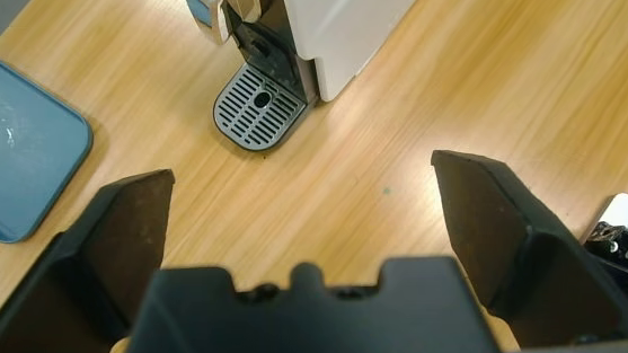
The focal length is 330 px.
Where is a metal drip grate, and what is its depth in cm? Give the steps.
Pixel: (256, 112)
Edges: (223, 89), (286, 134)
Size in pixels = sqrt((286 - 223)^2 + (134 - 89)^2) = 77 px
Actual size ≈ 8.4 cm
Depth = focal length * actual size / size in pixels = 330 * 8.4 / 77 = 36.0 cm
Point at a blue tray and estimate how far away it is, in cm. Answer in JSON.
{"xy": [12, 143], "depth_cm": 40.1}
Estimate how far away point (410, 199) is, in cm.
33.8
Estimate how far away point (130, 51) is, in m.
0.406
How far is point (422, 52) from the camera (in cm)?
36.1
